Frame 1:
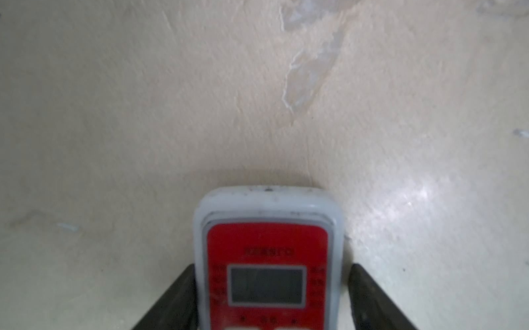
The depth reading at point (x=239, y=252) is 8 centimetres.
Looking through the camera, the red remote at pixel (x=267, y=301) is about 8 centimetres away.
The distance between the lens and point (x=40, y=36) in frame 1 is 9 centimetres.
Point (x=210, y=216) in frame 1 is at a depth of 8 centimetres.
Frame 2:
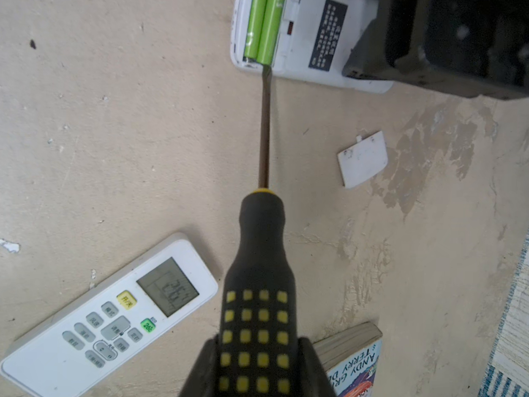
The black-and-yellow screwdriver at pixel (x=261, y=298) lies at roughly 8 centimetres from the camera.
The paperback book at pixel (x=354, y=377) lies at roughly 32 centimetres from the camera.
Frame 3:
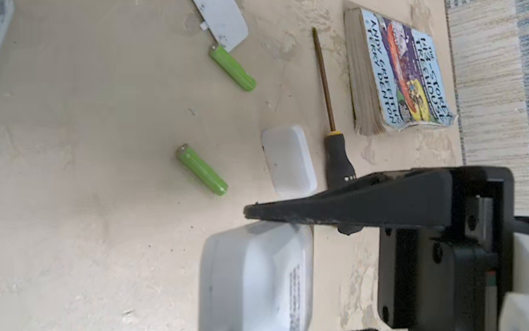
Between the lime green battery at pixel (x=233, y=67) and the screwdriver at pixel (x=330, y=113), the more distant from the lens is the screwdriver.
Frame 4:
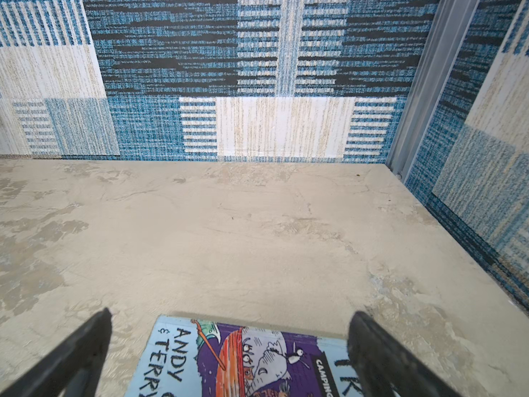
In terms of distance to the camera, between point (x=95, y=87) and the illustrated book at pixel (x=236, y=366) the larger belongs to point (x=95, y=87).
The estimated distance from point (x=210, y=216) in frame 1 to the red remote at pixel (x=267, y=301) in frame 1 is 4 centimetres.
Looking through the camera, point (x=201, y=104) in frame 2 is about 18 centimetres away.
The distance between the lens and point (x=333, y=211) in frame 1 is 8 centimetres.
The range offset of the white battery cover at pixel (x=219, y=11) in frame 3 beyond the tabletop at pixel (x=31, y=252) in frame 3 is 9 centimetres.
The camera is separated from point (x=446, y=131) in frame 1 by 8 centimetres.
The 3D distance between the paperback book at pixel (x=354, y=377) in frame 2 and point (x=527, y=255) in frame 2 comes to 39 centimetres.
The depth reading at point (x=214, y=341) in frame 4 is 19 centimetres.
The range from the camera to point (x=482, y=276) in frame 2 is 43 centimetres.
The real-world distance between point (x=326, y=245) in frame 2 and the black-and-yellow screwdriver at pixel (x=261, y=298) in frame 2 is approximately 20 centimetres.
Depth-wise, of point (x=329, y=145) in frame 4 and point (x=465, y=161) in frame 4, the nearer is point (x=465, y=161) in frame 4.
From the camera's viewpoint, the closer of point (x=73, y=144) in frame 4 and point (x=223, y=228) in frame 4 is point (x=223, y=228) in frame 4.
